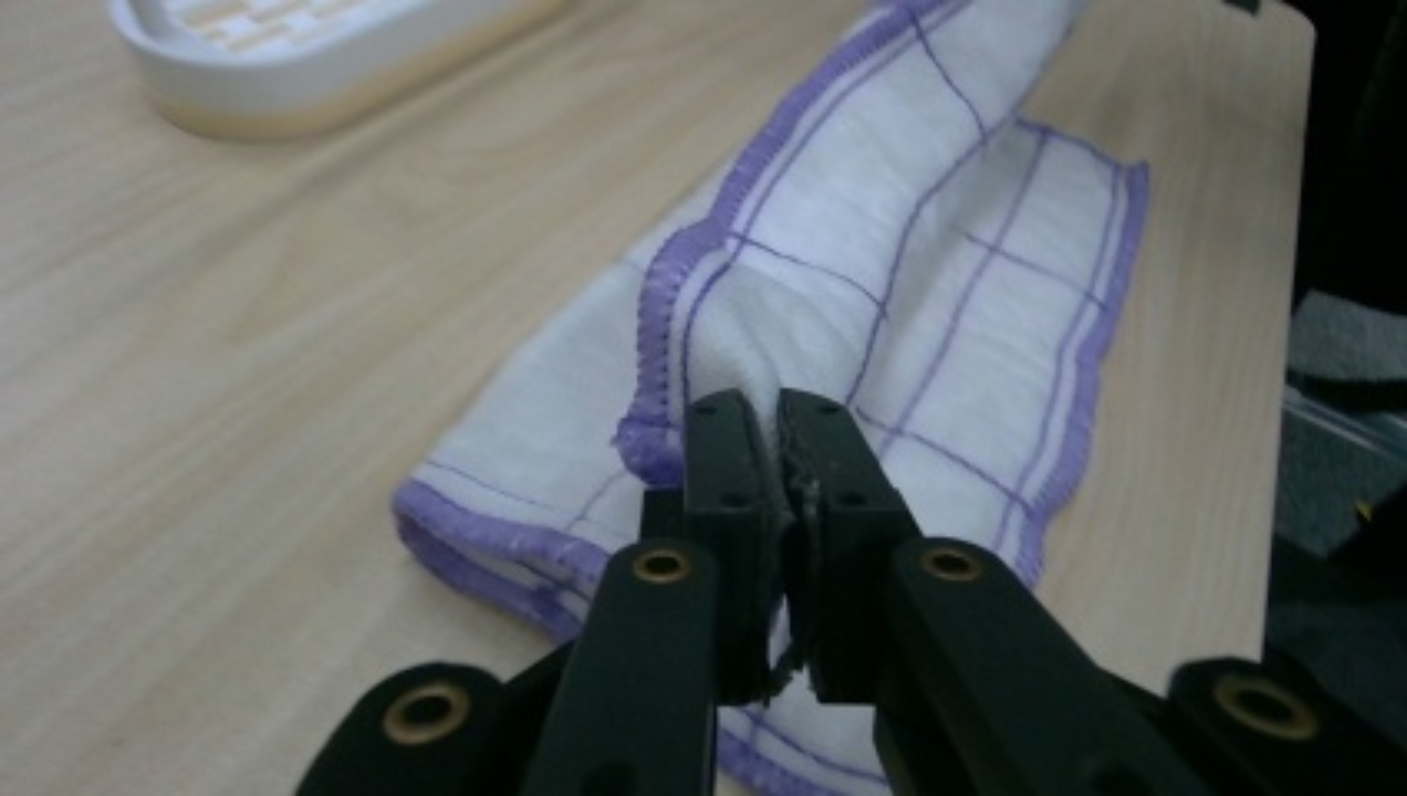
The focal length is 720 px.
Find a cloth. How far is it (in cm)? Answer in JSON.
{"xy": [887, 270], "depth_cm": 16.7}
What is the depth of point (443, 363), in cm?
17.8
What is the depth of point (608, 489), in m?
0.162
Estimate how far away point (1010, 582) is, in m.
0.067
